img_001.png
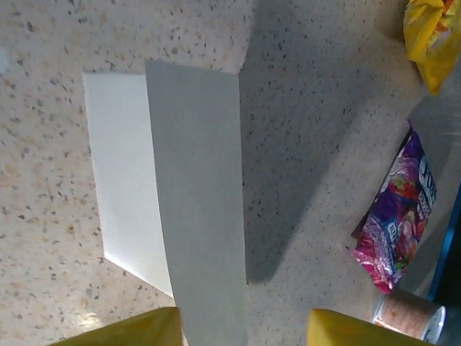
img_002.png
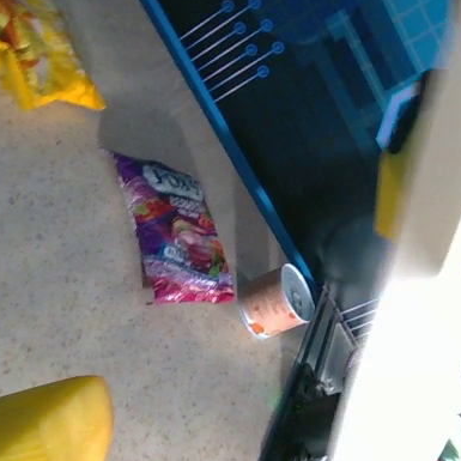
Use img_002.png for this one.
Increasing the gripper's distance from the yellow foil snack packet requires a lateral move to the right.
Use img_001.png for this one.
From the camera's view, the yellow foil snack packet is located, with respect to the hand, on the right.
